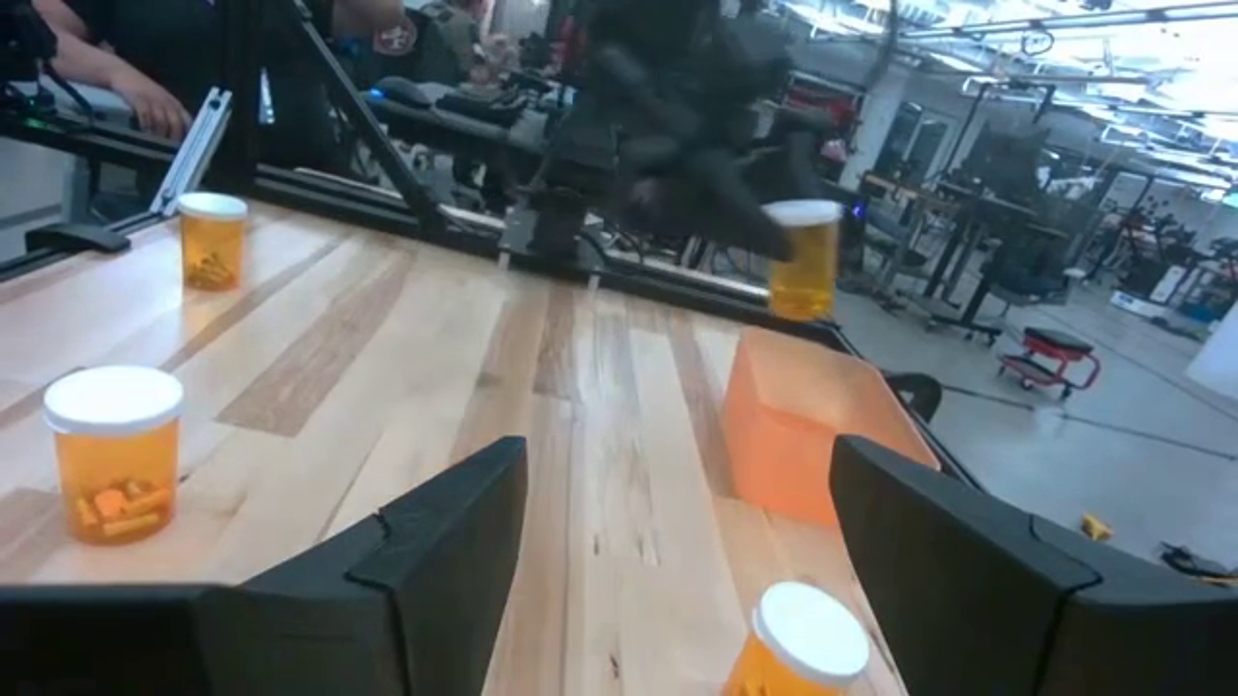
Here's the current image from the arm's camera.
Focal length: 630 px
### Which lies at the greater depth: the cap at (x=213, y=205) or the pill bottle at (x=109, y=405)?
the cap

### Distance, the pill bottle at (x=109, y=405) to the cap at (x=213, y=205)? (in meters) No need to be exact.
~0.28m

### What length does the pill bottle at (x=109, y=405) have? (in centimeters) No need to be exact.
~8cm

